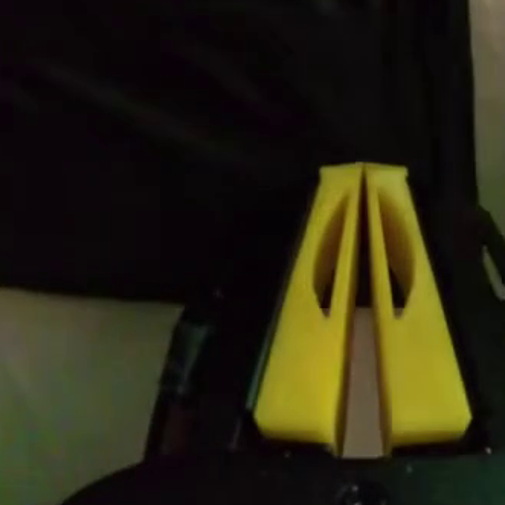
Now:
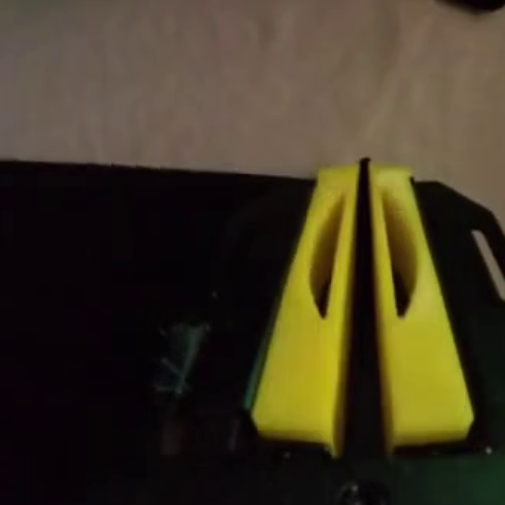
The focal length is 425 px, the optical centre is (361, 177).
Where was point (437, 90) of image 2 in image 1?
out of view
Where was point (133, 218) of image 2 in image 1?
out of view
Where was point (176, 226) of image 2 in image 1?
out of view
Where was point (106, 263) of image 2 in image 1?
out of view
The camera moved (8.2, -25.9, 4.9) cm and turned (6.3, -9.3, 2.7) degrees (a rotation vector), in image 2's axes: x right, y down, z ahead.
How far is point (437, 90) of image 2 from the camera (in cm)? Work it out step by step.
Match in image 1: out of view, so can't triangulate
Estimated depth ≈ 25.1 cm
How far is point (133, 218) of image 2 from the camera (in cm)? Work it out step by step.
Match in image 1: out of view, so can't triangulate
Estimated depth ≈ 22.9 cm
